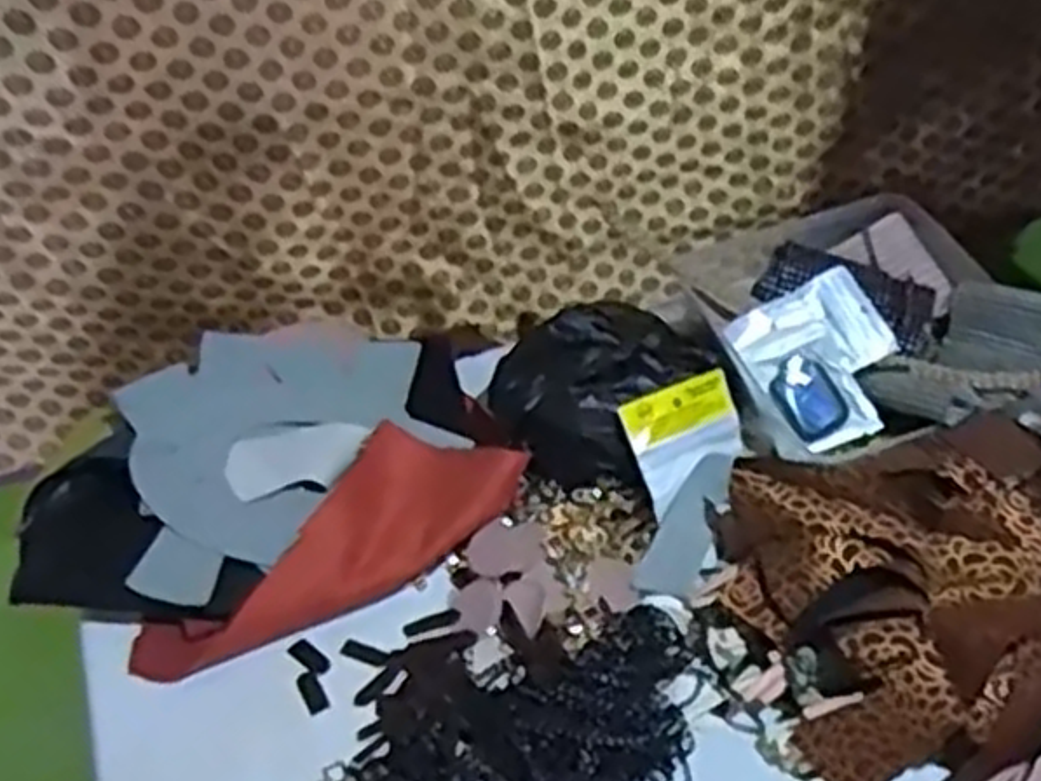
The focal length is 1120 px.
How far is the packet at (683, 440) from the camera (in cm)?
70.6
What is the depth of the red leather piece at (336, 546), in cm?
70.0
